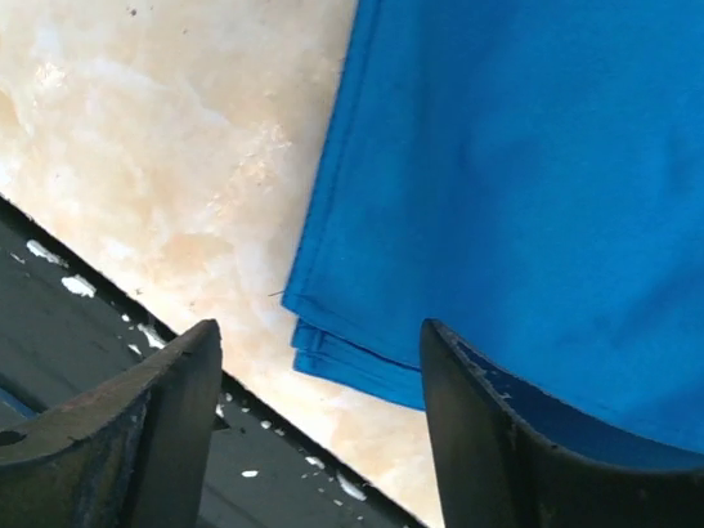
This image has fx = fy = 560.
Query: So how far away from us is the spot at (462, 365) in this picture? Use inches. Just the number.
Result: 4.3
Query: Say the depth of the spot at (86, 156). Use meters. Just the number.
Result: 0.175
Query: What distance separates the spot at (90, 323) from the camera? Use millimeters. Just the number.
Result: 196
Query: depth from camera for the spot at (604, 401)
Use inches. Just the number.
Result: 7.6
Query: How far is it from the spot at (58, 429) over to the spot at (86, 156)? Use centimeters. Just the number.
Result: 12.3
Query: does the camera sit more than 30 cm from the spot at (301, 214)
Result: No.
